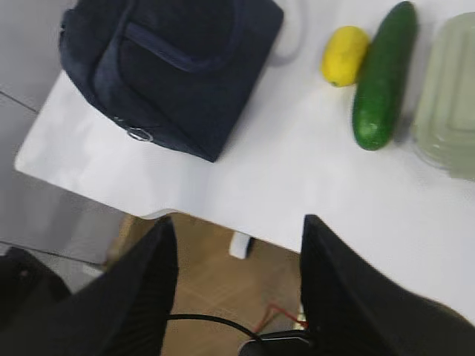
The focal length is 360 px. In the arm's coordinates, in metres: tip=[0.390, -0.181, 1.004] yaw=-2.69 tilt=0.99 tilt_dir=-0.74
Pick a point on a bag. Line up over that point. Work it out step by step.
Bag: pixel (179, 67)
Spot straight below the gripper: (370, 303)
Error right in the image ≈ -0.128 m
Error up in the image ≈ 0.224 m
Image right, in the arm's axes = (cos(yaw), sin(yaw)) = (cos(-2.69), sin(-2.69)) = (-0.900, -0.436)
Image up, in the arm's axes = (-sin(yaw), cos(yaw)) = (0.436, -0.900)
Move = error right × image right + error up × image up = -0.128 × (-0.900, -0.436) + 0.224 × (0.436, -0.900) = (0.213, -0.146) m
Target = tip + move = (0.390, -0.181) + (0.213, -0.146) = (0.603, -0.327) m
Distance to move = √(0.213² + (-0.146)²) = 0.258 m
Lined up already (within 0.02 m)? 0.258 ≥ 0.02, so no
